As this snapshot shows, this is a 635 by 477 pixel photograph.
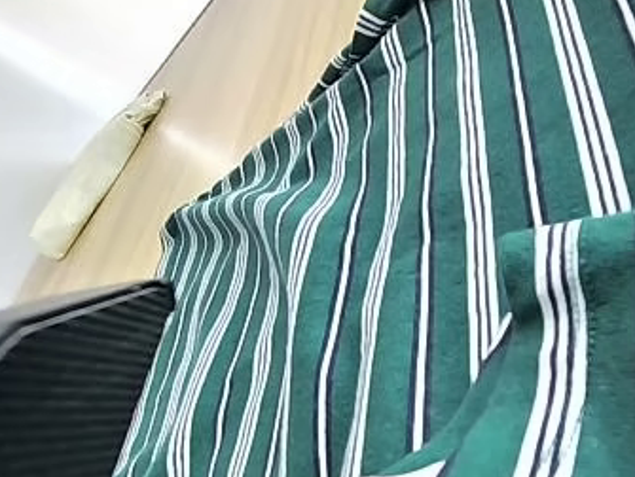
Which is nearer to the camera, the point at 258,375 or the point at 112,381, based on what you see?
the point at 112,381

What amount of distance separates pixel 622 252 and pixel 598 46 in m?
0.08

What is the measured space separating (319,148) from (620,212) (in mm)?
211

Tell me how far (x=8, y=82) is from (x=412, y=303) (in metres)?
0.91

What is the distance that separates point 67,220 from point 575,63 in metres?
0.67

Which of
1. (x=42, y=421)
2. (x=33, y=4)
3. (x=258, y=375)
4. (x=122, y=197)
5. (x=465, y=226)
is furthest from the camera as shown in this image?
(x=33, y=4)

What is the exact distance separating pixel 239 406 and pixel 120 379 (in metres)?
0.15

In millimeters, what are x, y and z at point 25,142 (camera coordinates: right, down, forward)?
(-391, -133, 896)

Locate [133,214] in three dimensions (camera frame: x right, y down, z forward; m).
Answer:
(-0.164, -0.022, 0.577)

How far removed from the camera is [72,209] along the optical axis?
72.4 centimetres

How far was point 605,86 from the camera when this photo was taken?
135mm

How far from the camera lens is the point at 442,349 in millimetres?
149

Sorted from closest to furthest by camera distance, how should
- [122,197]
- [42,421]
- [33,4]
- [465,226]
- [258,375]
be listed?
[42,421] < [465,226] < [258,375] < [122,197] < [33,4]

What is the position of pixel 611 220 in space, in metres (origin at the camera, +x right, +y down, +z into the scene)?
(0.056, -0.003, 0.102)

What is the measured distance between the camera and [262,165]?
336 mm

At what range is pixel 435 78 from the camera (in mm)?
218

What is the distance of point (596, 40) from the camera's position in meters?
0.14

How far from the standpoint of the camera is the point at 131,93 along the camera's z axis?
95.0cm

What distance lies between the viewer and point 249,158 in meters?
0.34

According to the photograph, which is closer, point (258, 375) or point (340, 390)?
point (340, 390)

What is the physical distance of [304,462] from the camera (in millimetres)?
179

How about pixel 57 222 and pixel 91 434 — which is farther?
pixel 57 222

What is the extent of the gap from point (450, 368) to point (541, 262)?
5.5 centimetres
